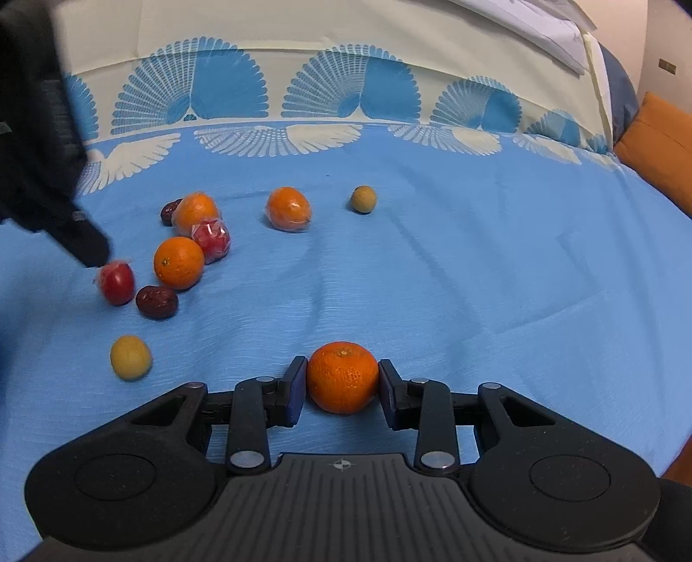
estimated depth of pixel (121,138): 15.7 inches
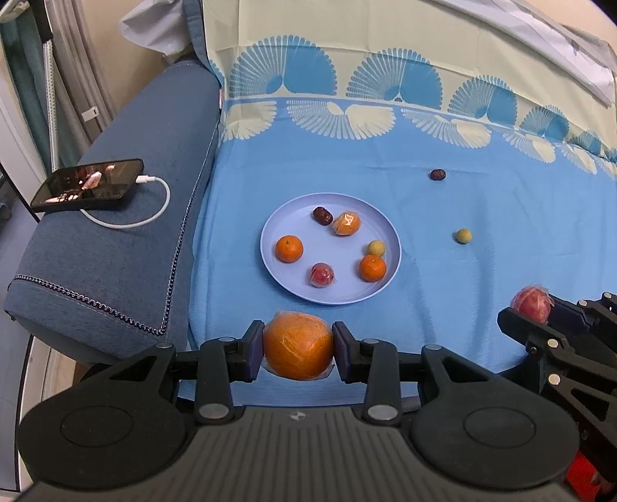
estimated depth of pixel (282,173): 20.5 inches
